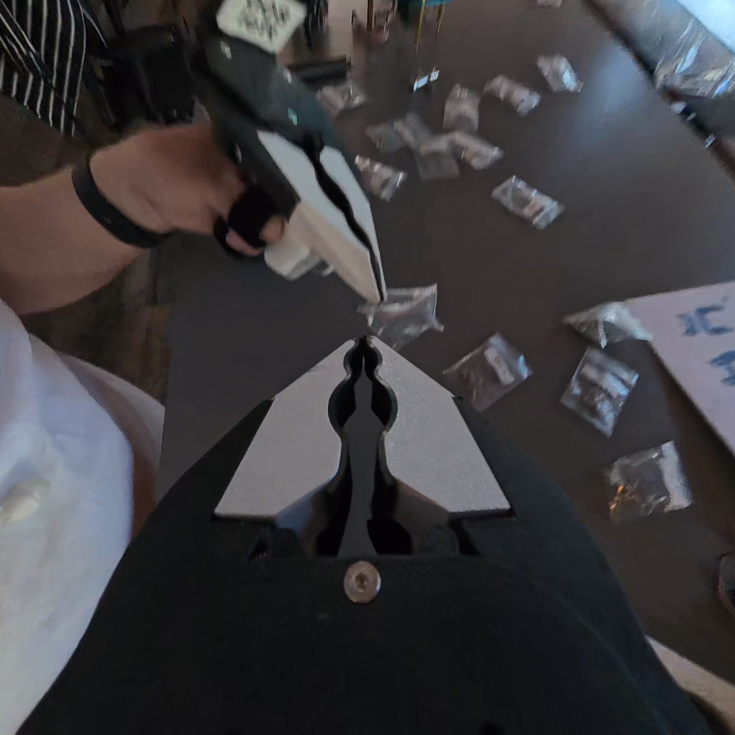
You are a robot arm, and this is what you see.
Along the viewing direction, how far away is the surface at (350, 230)? Measure in inches. Reply in plain English.

The depth is 7.1 in.

Estimate the camera's range to the surface at (449, 343). Measure in inches. Reply in plain English.

The camera is 9.6 in from the surface at (449, 343).

what depth is the surface at (302, 77) at
Measure in inches. Reply in plain English.

14.1 in, roughly.

Tell me how far into the scene the surface at (541, 189) sits, measured from the camera. Measure in inches. Reply in plain English.

Around 12.5 in.

Range to the surface at (709, 599)? Measure in inches. Reply in plain English.

Depth: 7.3 in.

Checking: how far is the surface at (430, 139) from my camera right now? Measure in inches. Reply in plain English.

Roughly 13.2 in.

Along the viewing direction, how far away is the surface at (22, 83)? Measure in inches. Reply in plain English.

I'd estimate 44.2 in.

